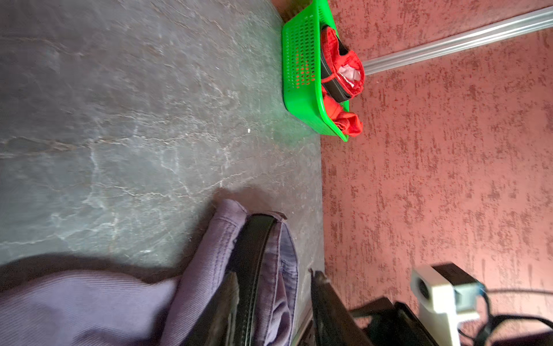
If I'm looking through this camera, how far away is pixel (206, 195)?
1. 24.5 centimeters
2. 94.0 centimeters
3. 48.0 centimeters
1. 24.5 centimeters
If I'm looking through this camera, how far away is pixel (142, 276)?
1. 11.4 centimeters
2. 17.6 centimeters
2. 17.6 centimeters
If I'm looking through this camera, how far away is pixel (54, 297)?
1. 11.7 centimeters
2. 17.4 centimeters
1. 11.7 centimeters
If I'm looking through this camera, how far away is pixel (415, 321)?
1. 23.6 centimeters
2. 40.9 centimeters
1. 23.6 centimeters
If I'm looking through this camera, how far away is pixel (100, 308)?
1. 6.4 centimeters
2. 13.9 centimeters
2. 13.9 centimeters
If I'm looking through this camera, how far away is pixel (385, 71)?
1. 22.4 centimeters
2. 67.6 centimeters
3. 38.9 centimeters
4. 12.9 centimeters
2. 67.6 centimeters
